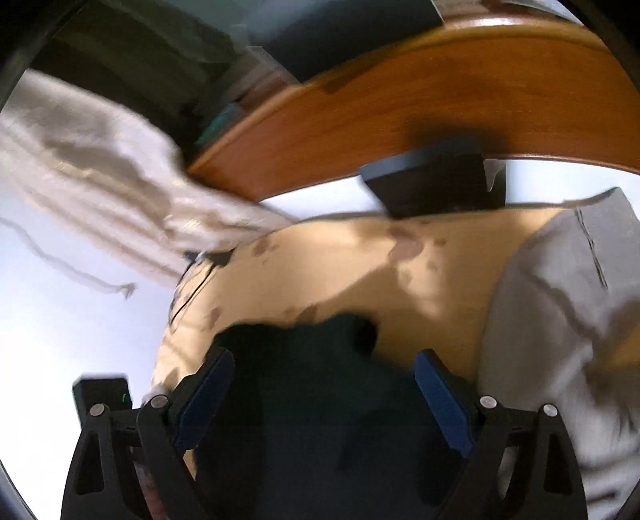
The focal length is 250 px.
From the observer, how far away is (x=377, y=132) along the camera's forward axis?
17.2 centimetres

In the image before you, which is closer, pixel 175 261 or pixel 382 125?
pixel 382 125

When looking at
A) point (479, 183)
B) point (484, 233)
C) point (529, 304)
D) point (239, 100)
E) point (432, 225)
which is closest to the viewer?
point (529, 304)

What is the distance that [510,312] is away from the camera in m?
0.142

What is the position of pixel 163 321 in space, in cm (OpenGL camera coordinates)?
(-78.0, -18.7, -99.7)

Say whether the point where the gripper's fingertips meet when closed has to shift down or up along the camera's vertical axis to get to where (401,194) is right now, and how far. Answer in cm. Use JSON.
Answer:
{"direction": "up", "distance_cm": 11.1}

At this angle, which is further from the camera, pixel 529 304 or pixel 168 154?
pixel 168 154

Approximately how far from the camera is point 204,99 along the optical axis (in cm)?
31.8

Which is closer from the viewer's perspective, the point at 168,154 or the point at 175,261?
the point at 168,154

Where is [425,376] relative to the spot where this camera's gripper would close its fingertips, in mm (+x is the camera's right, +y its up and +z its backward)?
(43, -5, 33)

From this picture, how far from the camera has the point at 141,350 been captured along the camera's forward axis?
35.79 inches

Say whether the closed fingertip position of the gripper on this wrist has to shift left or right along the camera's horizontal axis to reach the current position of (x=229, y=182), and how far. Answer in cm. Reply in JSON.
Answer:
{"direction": "left", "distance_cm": 13.4}

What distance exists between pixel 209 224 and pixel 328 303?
224mm

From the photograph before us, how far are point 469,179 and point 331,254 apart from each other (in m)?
0.179

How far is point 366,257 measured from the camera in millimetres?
259

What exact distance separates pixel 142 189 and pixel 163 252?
1.060 ft

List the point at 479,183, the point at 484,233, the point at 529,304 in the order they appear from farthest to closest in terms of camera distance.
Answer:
the point at 484,233 → the point at 479,183 → the point at 529,304

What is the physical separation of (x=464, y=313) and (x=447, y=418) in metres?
0.128

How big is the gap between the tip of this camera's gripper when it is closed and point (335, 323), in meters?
0.096

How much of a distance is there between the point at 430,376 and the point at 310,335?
6.29 inches

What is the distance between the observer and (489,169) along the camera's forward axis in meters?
0.141

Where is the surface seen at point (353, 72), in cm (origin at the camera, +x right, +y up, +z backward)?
(2.0, 14.2, -12.0)

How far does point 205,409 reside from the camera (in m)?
0.075

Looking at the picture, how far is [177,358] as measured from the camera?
1.473 ft

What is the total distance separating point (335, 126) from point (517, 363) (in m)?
0.226

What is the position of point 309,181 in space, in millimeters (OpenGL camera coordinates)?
(-17, 117, -270)

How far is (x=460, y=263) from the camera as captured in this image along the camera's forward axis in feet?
0.635
